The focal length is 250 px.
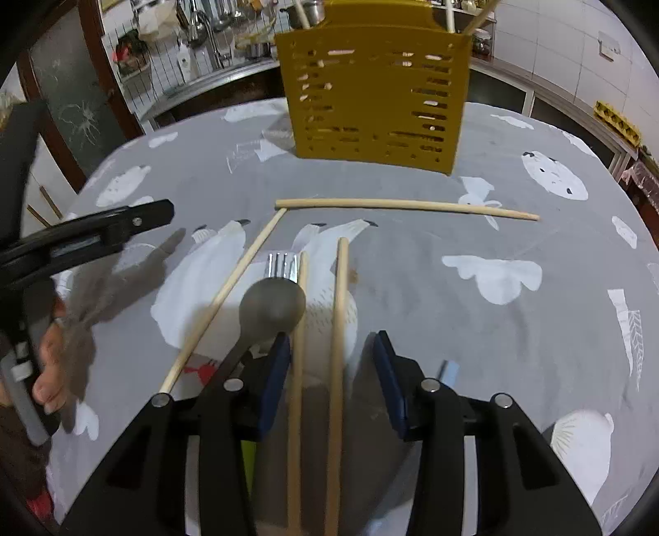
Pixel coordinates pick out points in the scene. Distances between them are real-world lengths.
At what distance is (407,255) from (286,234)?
85 mm

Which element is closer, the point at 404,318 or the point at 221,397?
the point at 221,397

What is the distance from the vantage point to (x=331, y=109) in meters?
0.186

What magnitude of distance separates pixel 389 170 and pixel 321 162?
65mm

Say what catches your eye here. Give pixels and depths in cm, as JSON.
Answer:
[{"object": "yellow caddy", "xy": [372, 95], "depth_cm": 16.6}]

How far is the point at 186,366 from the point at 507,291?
207mm

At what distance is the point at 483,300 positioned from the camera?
0.134 m

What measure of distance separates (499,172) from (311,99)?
19.3cm

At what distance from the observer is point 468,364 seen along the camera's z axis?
0.378ft

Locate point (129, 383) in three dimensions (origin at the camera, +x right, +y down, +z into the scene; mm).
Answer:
(-140, 78, 122)

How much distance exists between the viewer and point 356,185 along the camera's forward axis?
203 mm

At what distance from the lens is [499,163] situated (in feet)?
0.686

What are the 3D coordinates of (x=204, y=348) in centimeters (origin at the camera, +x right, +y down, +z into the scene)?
(-7.7, 4.7, 13.6)

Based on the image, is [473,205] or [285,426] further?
[473,205]

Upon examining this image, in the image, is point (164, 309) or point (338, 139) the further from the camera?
point (338, 139)

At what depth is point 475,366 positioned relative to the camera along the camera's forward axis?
114 millimetres

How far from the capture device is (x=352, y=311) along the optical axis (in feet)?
0.461

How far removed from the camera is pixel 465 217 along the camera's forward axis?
17.2 centimetres
